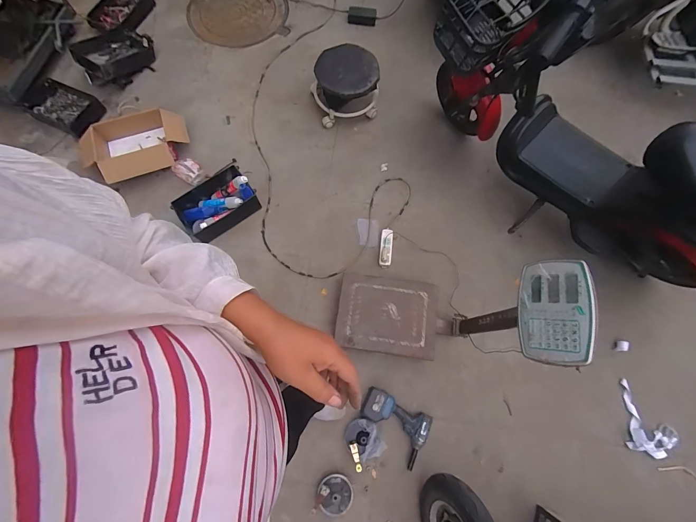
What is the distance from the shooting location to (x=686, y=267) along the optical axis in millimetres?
1214

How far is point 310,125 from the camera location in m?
1.686

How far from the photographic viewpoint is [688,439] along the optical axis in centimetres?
128.6

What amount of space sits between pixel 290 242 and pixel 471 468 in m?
1.186

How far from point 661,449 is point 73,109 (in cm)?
314.3

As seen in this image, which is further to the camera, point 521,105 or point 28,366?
point 521,105

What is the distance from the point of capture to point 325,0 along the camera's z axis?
7.013 feet

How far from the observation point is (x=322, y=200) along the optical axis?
1526mm

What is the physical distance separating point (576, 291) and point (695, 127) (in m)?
0.660

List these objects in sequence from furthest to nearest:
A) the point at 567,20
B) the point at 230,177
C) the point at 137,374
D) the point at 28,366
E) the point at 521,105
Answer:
the point at 230,177
the point at 521,105
the point at 567,20
the point at 137,374
the point at 28,366

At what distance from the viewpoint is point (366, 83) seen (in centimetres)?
151.4

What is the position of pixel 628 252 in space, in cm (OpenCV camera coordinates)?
(121.8, -3.8, 135.4)

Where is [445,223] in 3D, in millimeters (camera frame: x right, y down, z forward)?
(480, -183, 1537)

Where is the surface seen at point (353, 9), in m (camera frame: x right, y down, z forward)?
(0.036, -1.647, 2.046)

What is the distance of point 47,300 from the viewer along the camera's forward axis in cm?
15.2

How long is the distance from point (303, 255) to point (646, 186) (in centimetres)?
140.3

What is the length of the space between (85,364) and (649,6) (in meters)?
2.814

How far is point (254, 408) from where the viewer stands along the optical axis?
25.0 centimetres

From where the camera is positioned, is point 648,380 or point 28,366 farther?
point 648,380

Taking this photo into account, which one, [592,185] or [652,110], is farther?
[652,110]

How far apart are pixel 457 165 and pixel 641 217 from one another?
795 millimetres

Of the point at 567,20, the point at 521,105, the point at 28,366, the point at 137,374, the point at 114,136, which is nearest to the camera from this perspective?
the point at 28,366

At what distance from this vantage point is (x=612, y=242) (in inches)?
54.39
